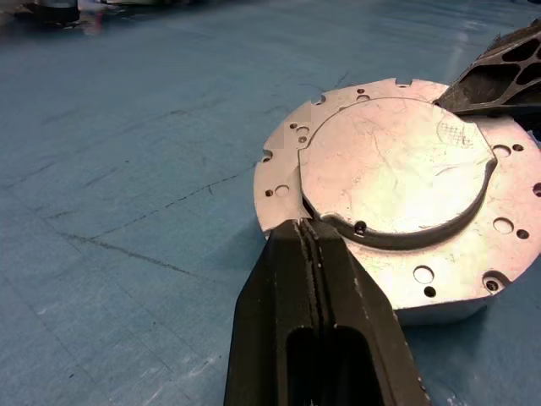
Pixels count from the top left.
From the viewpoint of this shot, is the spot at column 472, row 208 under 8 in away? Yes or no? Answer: yes
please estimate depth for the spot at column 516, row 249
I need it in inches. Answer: 3.7 in
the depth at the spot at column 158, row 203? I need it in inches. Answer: 6.3 in
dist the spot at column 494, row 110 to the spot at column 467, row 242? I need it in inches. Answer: 2.2 in
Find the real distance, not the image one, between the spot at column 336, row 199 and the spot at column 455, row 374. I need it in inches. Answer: 2.7 in
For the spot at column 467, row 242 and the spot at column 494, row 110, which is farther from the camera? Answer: the spot at column 494, row 110
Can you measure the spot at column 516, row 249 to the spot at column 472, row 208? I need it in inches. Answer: 0.6 in
